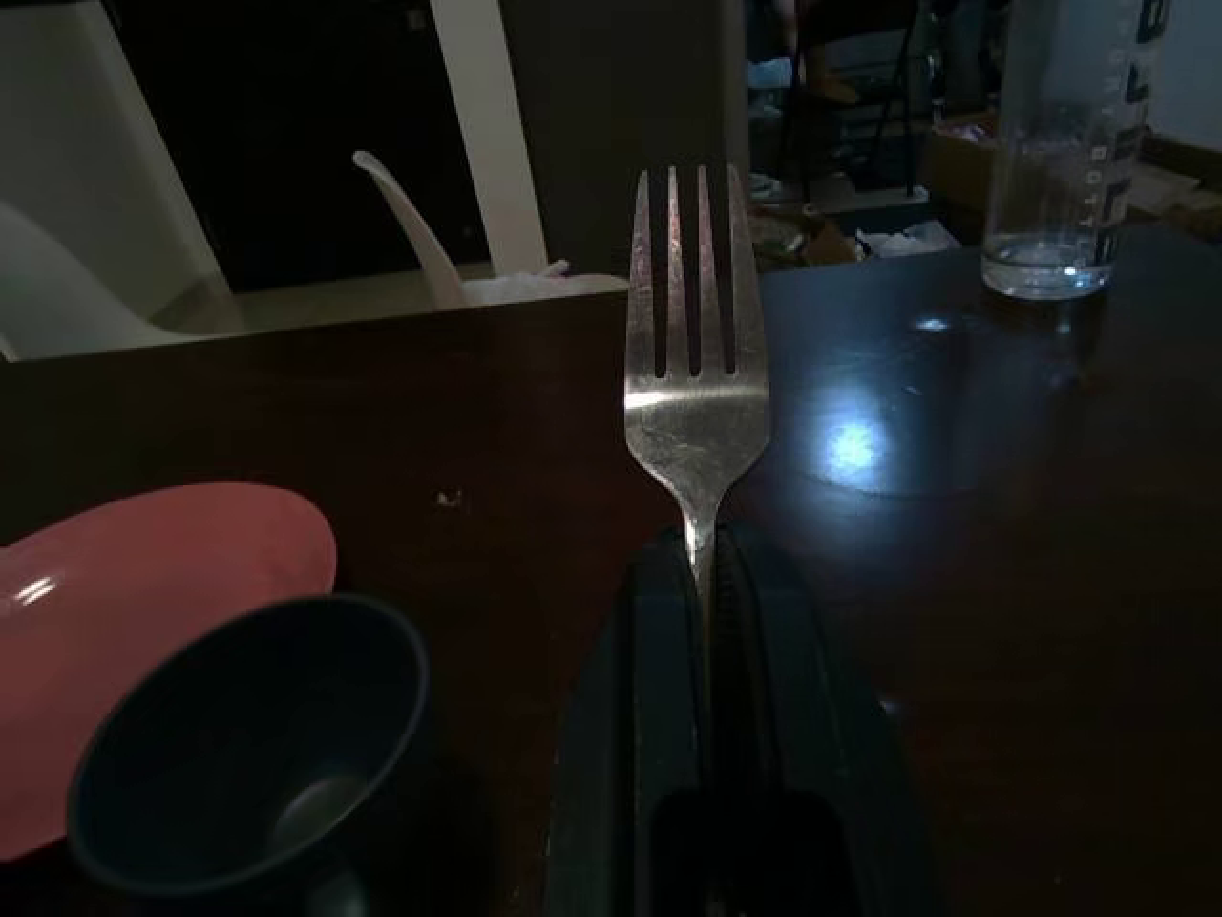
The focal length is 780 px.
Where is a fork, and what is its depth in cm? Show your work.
Pixel: (697, 425)
Endpoints: (629, 448), (764, 448)
Size in pixels = 764 − 629 = 135 px
True size ≈ 2.1 cm
Distance from the camera = focal length × true size / size in pixels = 780 × 2.1 / 135 = 12.1 cm
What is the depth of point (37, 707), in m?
0.304
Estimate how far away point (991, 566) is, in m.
0.293
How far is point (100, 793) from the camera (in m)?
0.202
